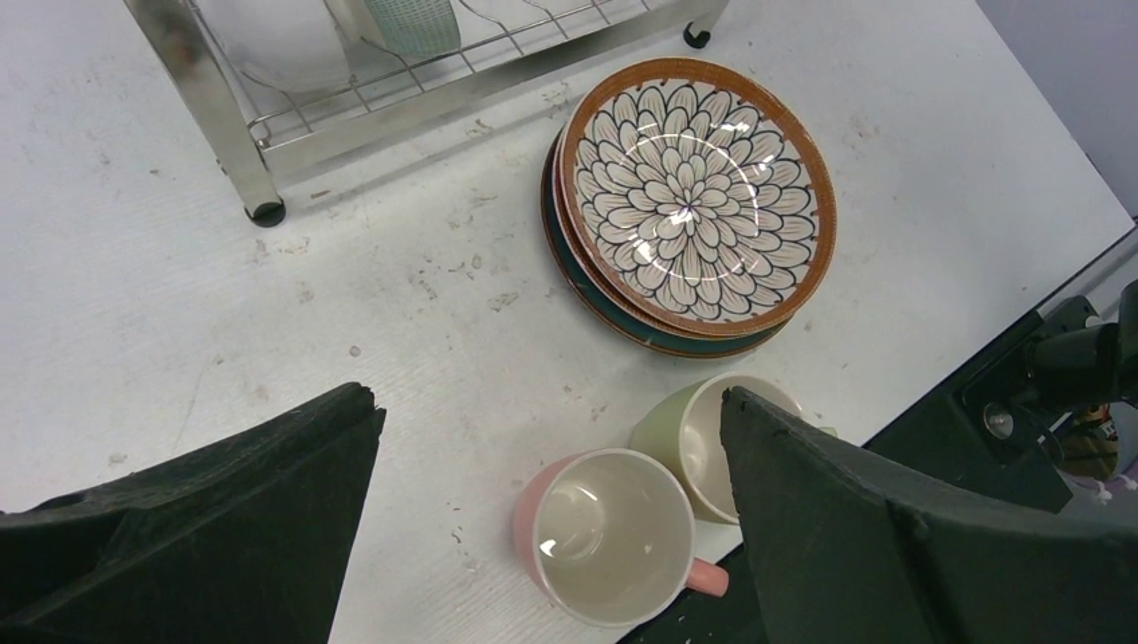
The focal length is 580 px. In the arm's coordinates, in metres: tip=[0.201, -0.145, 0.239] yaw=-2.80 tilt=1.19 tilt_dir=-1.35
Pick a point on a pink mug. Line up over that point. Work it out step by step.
Pink mug: pixel (603, 513)
Spot straight below the gripper: (456, 456)
Error right in the picture ≈ 0.090 m
Error up in the picture ≈ -0.033 m
Picture right, in the arm's axes = (cos(yaw), sin(yaw)) = (cos(-2.80), sin(-2.80)) = (-0.942, -0.335)
Picture up, in the arm's axes = (-sin(yaw), cos(yaw)) = (0.335, -0.942)
Move = error right × picture right + error up × picture up = 0.090 × (-0.942, -0.335) + (-0.033) × (0.335, -0.942) = (-0.096, 0.001) m
Target = tip + move = (0.201, -0.145) + (-0.096, 0.001) = (0.105, -0.144) m
Length of the move = √((-0.096)² + 0.001²) = 0.096 m
Lined up before the move (within 0.02 m)? 0.096 ≥ 0.02, so no
